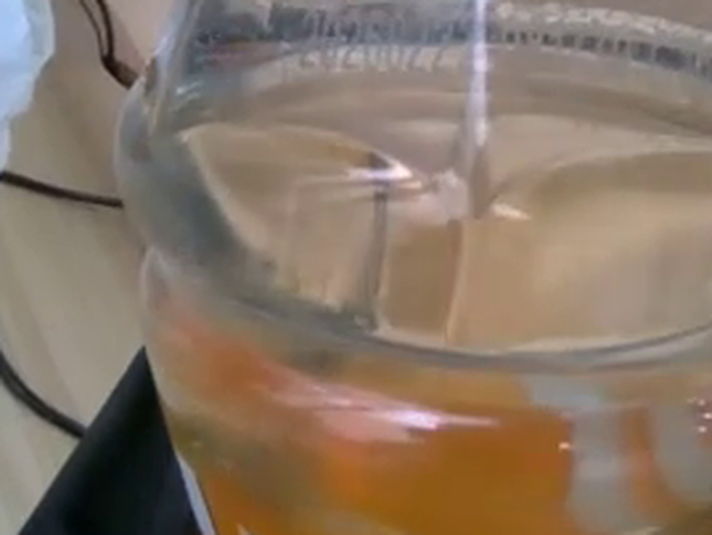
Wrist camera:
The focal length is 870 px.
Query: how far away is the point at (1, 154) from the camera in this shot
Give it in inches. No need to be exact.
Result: 14 inches
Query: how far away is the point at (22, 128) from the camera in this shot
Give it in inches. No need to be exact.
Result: 19 inches
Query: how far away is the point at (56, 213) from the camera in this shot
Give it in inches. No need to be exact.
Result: 17 inches
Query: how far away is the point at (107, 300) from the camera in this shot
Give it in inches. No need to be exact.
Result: 16 inches
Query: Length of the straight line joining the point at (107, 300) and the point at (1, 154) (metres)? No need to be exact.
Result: 0.08 metres
